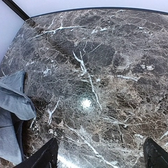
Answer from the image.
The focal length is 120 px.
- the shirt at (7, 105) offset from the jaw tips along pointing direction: 9.3 cm
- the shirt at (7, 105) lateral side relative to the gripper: left
